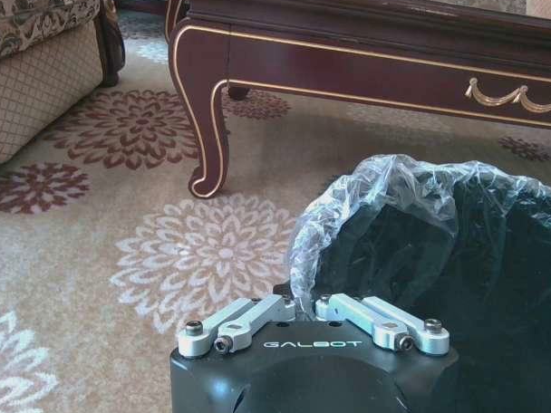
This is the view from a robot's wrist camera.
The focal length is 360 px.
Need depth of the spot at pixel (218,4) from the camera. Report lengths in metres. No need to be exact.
Looks like 0.66 metres.
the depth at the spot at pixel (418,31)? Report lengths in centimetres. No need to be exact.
The depth is 67 centimetres.
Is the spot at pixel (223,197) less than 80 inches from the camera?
yep
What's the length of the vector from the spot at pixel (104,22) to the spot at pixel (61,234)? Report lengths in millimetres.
~879 millimetres
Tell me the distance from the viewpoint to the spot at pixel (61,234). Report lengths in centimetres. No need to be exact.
The depth is 78 centimetres.
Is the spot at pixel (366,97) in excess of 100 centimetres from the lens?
nope
